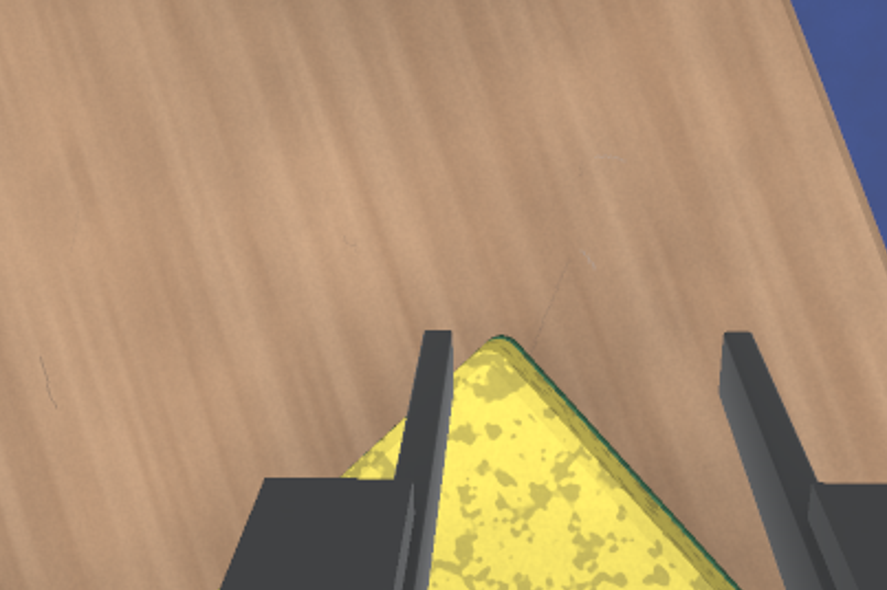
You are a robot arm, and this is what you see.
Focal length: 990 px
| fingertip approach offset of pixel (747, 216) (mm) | 52 |
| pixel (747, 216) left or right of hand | right |
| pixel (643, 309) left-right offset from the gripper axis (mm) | right 13 |
